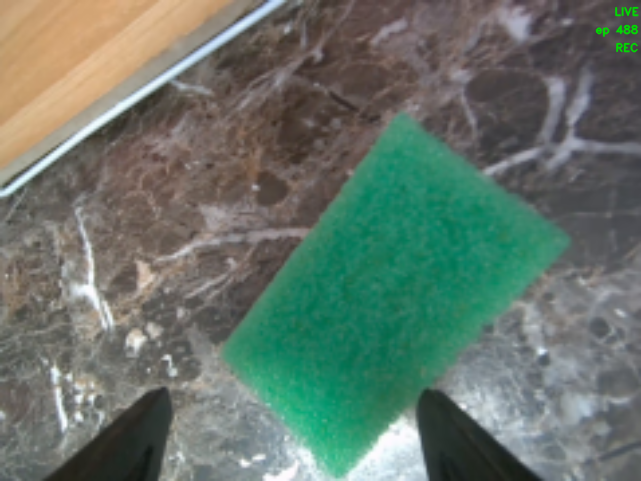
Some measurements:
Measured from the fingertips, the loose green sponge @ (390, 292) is 2.0 in away.
